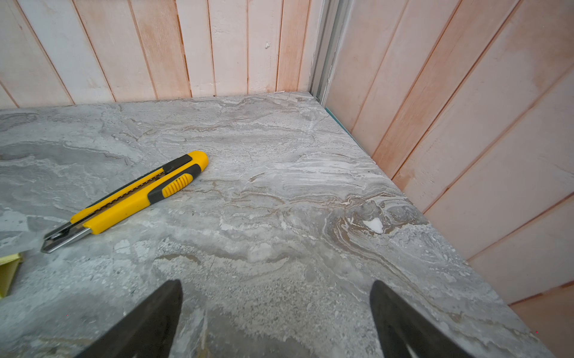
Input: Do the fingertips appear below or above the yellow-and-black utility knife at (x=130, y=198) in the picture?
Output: Below.
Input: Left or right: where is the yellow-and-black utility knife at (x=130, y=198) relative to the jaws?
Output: Left.
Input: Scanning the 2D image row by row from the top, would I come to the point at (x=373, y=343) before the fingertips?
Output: No.
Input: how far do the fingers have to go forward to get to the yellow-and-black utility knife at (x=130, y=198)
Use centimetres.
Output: 10 cm.
